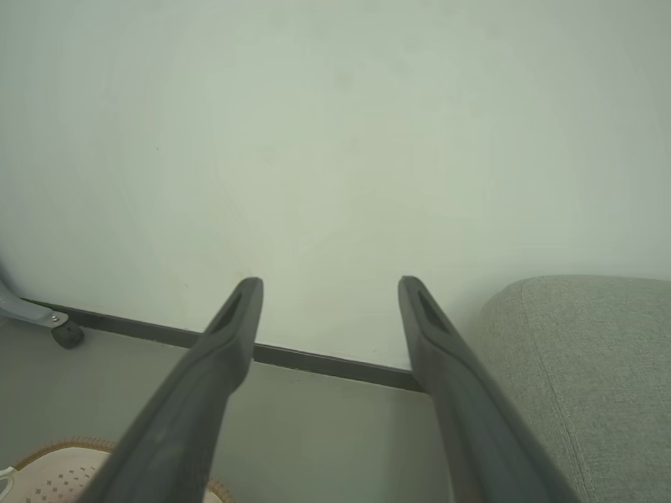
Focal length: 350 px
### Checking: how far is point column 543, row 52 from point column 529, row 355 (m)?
0.297 m

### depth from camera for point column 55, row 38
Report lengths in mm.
484 mm

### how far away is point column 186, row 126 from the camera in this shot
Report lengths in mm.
494 mm

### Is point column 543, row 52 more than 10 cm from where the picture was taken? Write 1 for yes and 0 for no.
1

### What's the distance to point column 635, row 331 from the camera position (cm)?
28.1 cm

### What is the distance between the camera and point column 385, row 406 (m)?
0.597 m

